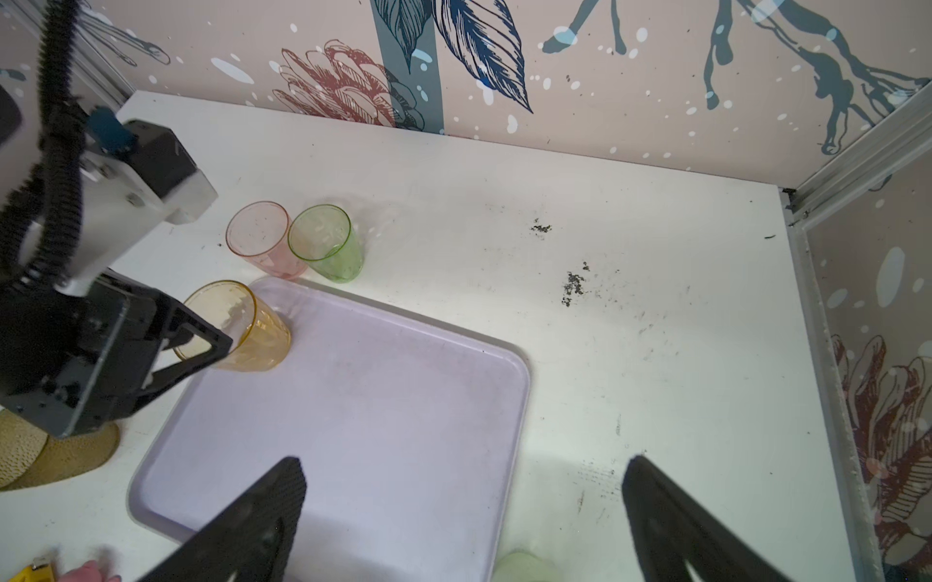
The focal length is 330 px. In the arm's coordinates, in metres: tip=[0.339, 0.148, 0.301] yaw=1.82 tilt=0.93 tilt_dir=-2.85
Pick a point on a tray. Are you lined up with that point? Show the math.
Tray: pixel (393, 401)
Where the gripper would land if lowered vertically: (475, 462)
Gap right in the picture ≈ -0.093 m
Gap up in the picture ≈ 0.060 m
Picture right, in the arm's axes = (cos(yaw), sin(yaw)) = (cos(1.82), sin(1.82)) = (-0.247, 0.969)
Picture up, in the arm's axes = (-sin(yaw), cos(yaw)) = (-0.969, -0.247)
Move = gap right · picture right + gap up · picture up = -0.093 · (-0.247, 0.969) + 0.060 · (-0.969, -0.247) = (-0.035, -0.105) m
New position = tip + move = (0.339, 0.148) + (-0.035, -0.105) = (0.304, 0.043) m
Length of the move = √((-0.035)² + (-0.105)²) = 0.111 m
Lined up (within 0.02 m)? 0.111 ≥ 0.02, so no
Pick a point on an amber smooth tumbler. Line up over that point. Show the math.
Amber smooth tumbler: pixel (224, 301)
Where the gripper would land if lowered vertically: (475, 462)
Gap right in the picture ≈ -0.274 m
Gap up in the picture ≈ 0.151 m
Picture right, in the arm's axes = (cos(yaw), sin(yaw)) = (cos(1.82), sin(1.82)) = (-0.247, 0.969)
Picture up, in the arm's axes = (-sin(yaw), cos(yaw)) = (-0.969, -0.247)
Move = gap right · picture right + gap up · picture up = -0.274 · (-0.247, 0.969) + 0.151 · (-0.969, -0.247) = (-0.079, -0.303) m
New position = tip + move = (0.339, 0.148) + (-0.079, -0.303) = (0.260, -0.155) m
Length of the move = √((-0.079)² + (-0.303)²) = 0.313 m
Lined up before moving (within 0.02 m)? 0.313 ≥ 0.02, so no
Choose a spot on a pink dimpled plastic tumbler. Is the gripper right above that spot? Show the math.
Pink dimpled plastic tumbler: pixel (257, 231)
Where the gripper would land if lowered vertically: (475, 462)
Gap right in the picture ≈ -0.275 m
Gap up in the picture ≈ 0.252 m
Picture right, in the arm's axes = (cos(yaw), sin(yaw)) = (cos(1.82), sin(1.82)) = (-0.247, 0.969)
Picture up, in the arm's axes = (-sin(yaw), cos(yaw)) = (-0.969, -0.247)
Move = gap right · picture right + gap up · picture up = -0.275 · (-0.247, 0.969) + 0.252 · (-0.969, -0.247) = (-0.176, -0.329) m
New position = tip + move = (0.339, 0.148) + (-0.176, -0.329) = (0.163, -0.181) m
Length of the move = √((-0.176)² + (-0.329)²) = 0.373 m
Lined up (within 0.02 m)? 0.373 ≥ 0.02, so no
